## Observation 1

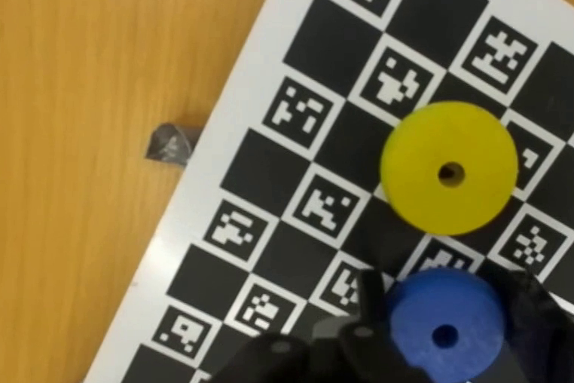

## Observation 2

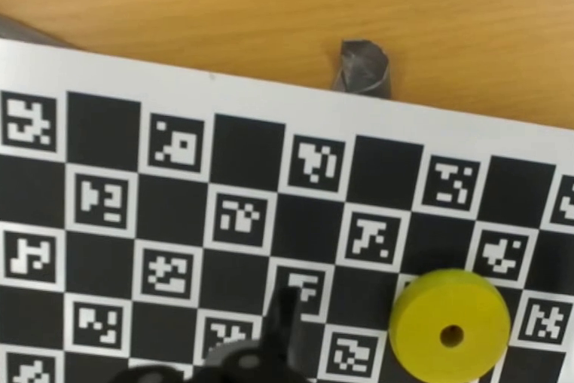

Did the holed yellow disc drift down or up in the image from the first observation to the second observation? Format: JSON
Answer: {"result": "down"}
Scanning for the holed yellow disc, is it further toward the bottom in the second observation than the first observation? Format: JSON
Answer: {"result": "yes"}
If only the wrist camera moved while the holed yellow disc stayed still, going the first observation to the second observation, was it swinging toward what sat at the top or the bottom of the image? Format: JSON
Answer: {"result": "the top"}
